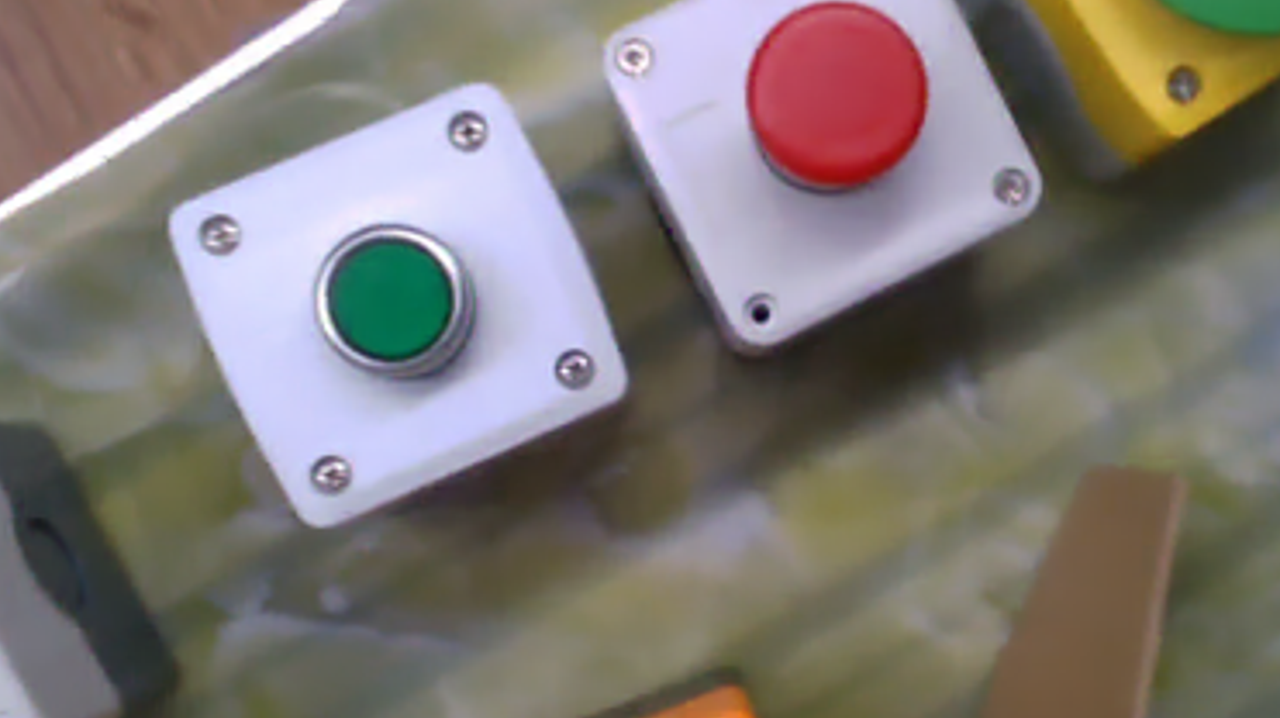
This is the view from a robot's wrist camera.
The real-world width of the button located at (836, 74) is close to 3 cm.
